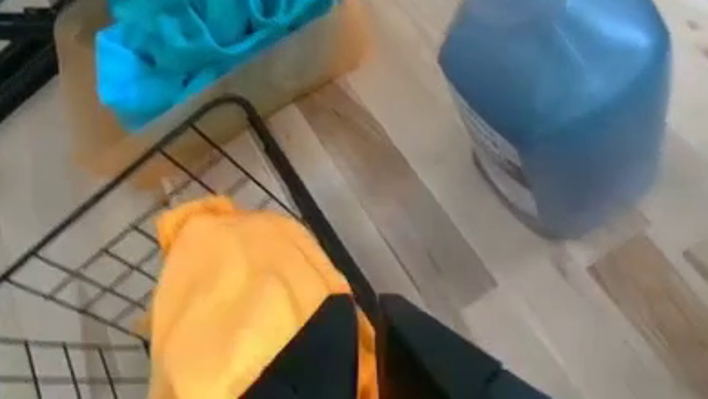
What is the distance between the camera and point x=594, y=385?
32.5 cm
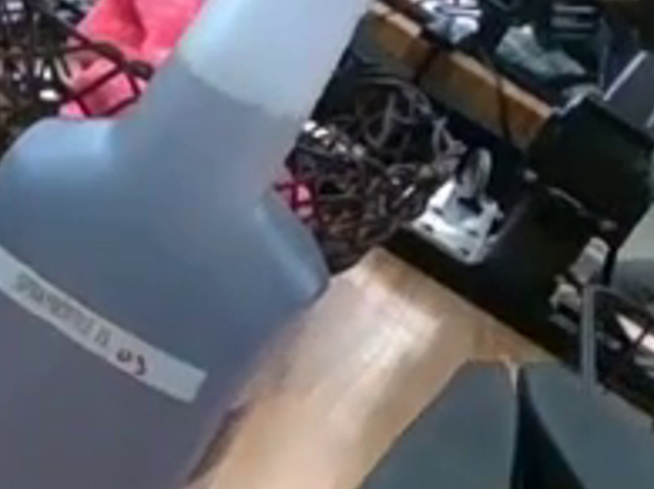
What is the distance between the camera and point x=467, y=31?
190.9 cm
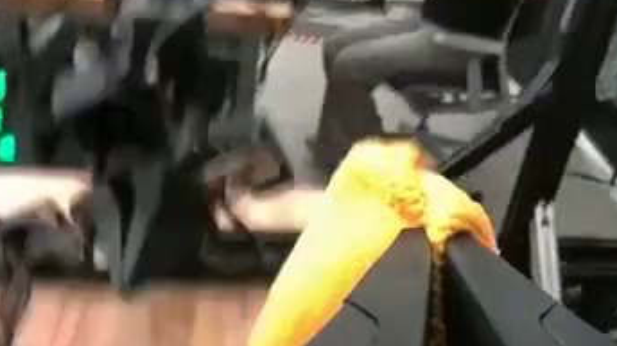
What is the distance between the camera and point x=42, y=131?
203.7 cm
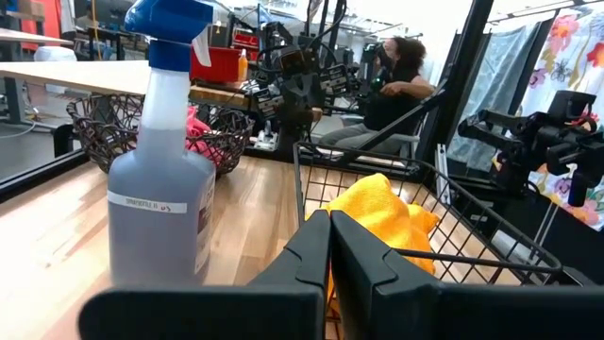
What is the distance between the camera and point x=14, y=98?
319.5 cm
